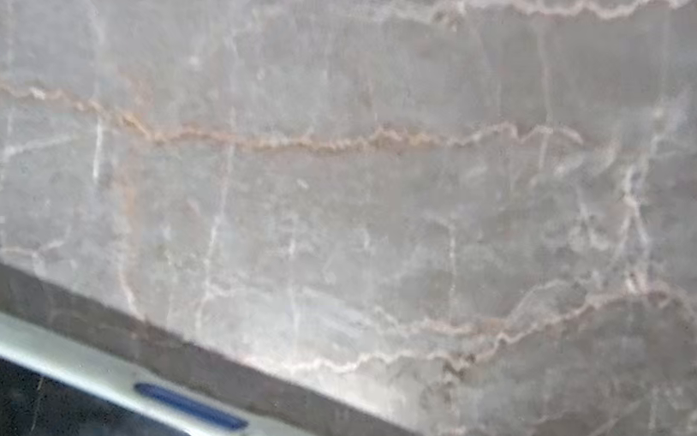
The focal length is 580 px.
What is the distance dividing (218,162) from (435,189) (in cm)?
3.8

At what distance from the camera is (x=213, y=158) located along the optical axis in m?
0.10

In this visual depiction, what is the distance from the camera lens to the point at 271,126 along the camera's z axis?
100 mm

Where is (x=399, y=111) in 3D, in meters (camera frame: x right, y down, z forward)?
(0.009, -0.015, 0.092)

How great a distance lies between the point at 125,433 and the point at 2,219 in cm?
4.5

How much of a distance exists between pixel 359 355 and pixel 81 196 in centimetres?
5.8

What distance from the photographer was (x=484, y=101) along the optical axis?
88 millimetres

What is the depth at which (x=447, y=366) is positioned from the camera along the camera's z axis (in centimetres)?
9.5

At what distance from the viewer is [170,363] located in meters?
0.11

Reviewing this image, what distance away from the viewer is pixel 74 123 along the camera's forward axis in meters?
0.11

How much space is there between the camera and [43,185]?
116mm

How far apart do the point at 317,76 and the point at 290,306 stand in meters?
0.04

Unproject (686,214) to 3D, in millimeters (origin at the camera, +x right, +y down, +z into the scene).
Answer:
(50, 0, 80)

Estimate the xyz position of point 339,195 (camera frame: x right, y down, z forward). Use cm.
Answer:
(-0.1, -0.3, 9.7)

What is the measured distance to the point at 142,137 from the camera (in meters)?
0.11

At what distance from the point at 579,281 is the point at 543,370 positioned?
0.59 inches

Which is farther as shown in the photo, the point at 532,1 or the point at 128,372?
the point at 128,372

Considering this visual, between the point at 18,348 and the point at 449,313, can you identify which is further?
the point at 18,348

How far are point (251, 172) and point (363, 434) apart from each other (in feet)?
0.15

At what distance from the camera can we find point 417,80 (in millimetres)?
91

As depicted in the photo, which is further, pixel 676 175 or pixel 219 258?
pixel 219 258
